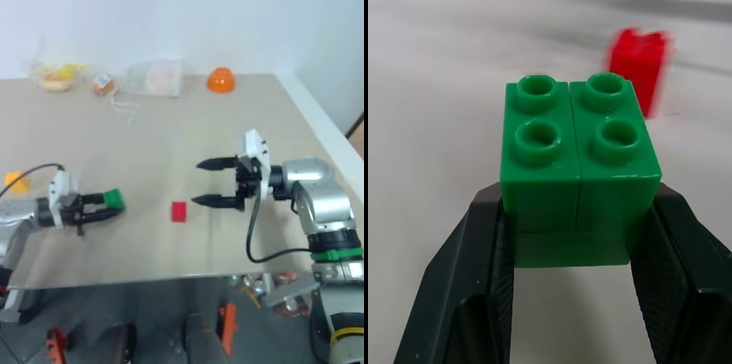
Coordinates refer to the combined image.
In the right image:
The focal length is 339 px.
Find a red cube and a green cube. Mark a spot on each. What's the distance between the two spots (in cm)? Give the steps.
Red cube: at (639, 66), depth ≈ 18.4 cm
Green cube: at (584, 166), depth ≈ 7.2 cm
Gap across the image ≈ 7.3 cm
Depth gap = 18.4 − 7.2 = 11.2 cm
Distance = √(gap across the image² + depth gap²) = √(7.3² + 11.2²) = 13.4 cm
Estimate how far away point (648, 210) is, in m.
0.08
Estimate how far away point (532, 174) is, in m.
0.07
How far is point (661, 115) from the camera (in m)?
0.21
